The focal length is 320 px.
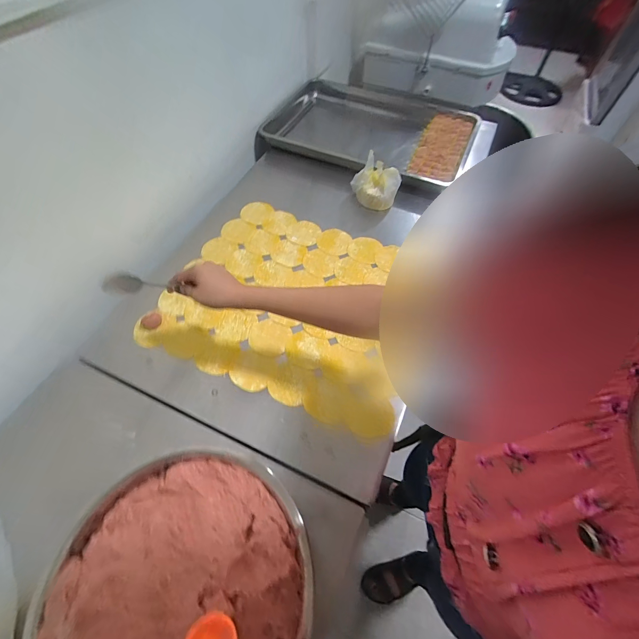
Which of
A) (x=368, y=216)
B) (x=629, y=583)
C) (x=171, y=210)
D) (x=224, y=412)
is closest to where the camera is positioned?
(x=629, y=583)

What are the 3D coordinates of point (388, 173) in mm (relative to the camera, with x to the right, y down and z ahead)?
(164, -345, 760)

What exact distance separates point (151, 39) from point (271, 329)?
1325 mm

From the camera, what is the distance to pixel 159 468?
421mm

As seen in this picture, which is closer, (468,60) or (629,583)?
(629,583)

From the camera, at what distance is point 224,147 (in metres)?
0.932

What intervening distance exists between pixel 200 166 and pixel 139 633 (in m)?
0.983

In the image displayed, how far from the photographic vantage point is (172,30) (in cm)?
116.6

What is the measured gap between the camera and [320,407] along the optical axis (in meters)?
0.560

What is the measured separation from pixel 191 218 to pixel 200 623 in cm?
96.0

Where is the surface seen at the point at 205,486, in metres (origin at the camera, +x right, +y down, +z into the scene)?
(-0.140, 0.206, 0.396)

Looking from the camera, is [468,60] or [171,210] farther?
[468,60]

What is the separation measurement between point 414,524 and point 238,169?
1307mm

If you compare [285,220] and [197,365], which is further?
[285,220]

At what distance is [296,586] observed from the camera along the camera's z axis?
0.344 m

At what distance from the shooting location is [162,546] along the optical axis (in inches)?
13.66

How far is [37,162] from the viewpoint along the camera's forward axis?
870 millimetres

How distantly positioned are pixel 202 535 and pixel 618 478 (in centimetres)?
37.5

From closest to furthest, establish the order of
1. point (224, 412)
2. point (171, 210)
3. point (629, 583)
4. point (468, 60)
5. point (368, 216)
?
point (629, 583)
point (224, 412)
point (368, 216)
point (171, 210)
point (468, 60)

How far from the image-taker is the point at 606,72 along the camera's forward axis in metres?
1.715

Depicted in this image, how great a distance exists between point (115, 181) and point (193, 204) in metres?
0.210

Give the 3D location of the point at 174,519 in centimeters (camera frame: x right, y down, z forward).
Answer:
(-16.5, 22.8, 36.6)

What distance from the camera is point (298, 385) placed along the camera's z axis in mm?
578
